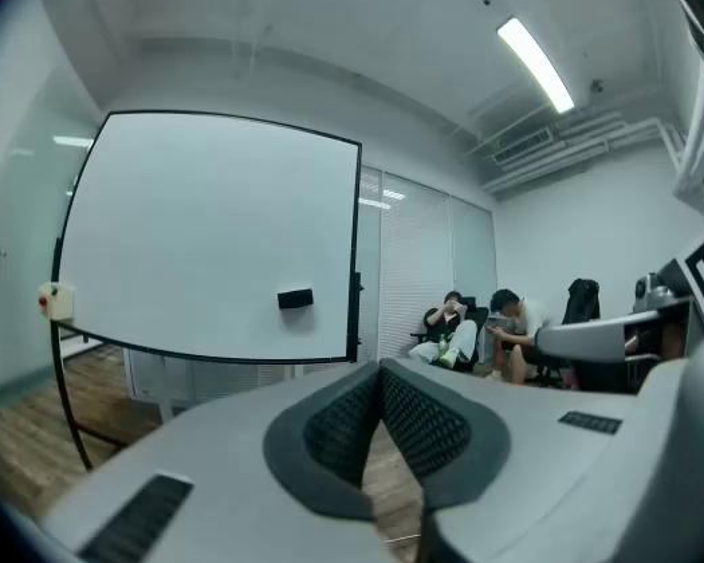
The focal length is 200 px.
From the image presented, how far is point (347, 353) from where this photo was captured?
2.355ft

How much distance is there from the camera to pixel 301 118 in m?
1.690

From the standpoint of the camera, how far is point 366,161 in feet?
6.501

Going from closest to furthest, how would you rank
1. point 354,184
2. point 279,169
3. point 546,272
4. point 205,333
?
1. point 205,333
2. point 279,169
3. point 354,184
4. point 546,272

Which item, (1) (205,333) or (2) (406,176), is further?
(2) (406,176)

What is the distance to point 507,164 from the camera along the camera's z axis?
225.9 centimetres

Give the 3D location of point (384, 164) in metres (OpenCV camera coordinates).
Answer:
(0.349, -1.348, 2.065)

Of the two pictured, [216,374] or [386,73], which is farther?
[386,73]

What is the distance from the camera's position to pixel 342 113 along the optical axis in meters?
1.863

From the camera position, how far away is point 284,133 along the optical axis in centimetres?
65.1

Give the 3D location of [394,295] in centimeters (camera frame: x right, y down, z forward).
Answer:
(43.6, 14.9, 204.4)

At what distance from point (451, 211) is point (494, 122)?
1.584 meters

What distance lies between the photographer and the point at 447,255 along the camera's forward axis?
237.3 centimetres

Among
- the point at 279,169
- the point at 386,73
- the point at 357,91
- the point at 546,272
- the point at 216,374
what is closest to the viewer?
the point at 279,169

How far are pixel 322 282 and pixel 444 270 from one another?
6.785 ft

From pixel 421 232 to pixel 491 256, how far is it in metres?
1.579

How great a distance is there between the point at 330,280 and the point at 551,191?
11.856 feet

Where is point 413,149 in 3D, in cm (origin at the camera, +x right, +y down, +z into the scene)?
(78.8, -174.3, 224.5)

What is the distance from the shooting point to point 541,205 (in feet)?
7.227

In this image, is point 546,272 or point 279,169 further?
point 546,272

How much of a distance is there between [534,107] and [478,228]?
2.020 m

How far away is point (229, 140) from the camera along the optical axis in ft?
1.914

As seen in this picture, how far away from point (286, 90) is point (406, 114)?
1682 millimetres
